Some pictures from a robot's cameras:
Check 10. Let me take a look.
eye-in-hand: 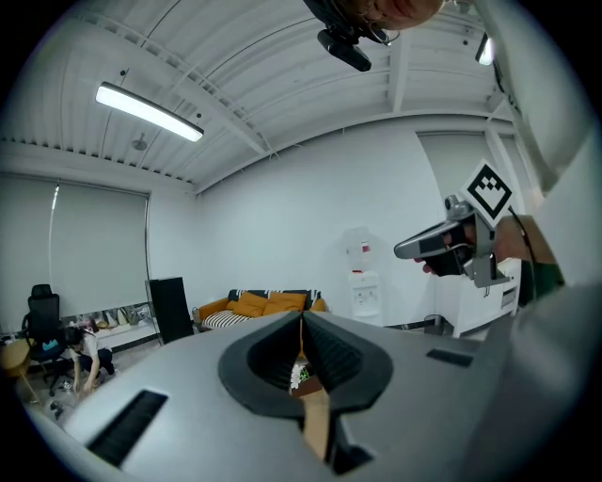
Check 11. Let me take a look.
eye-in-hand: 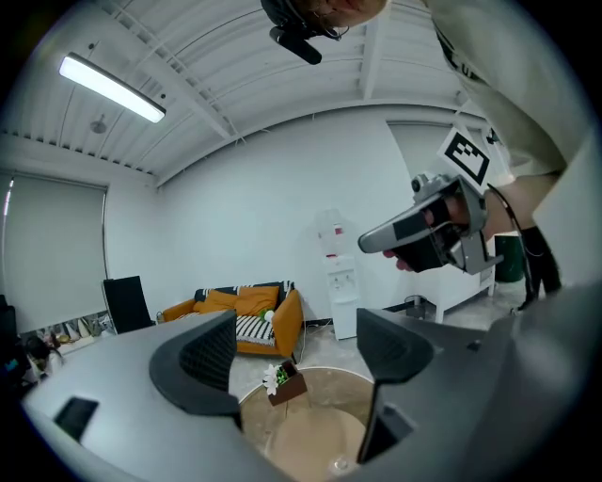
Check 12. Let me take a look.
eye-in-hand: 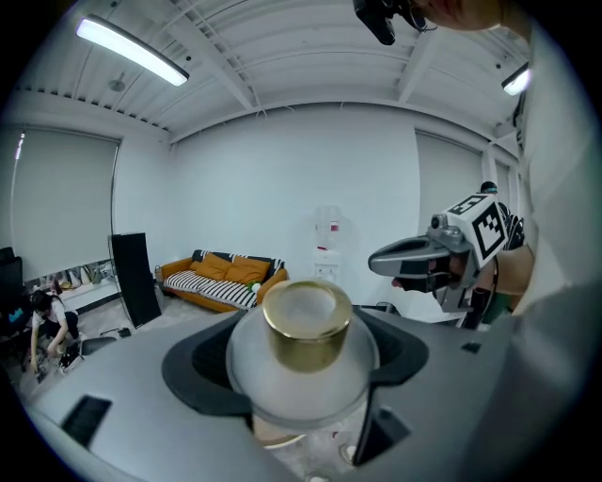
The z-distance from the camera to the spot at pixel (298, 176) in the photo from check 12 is 1.74 m.
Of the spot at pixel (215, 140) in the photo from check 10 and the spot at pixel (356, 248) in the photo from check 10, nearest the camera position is the spot at pixel (356, 248) in the photo from check 10.
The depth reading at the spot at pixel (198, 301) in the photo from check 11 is 1.84 m.
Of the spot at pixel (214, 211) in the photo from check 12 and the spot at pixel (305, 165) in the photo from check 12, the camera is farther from the spot at pixel (214, 211) in the photo from check 12.
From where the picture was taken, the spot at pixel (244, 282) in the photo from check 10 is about 2.35 m away.
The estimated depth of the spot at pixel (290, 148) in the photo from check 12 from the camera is 1.71 m.
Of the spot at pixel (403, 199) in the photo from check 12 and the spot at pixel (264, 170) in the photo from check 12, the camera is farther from the spot at pixel (264, 170) in the photo from check 12.
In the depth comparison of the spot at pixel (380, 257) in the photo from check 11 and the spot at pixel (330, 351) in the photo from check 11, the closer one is the spot at pixel (330, 351) in the photo from check 11.
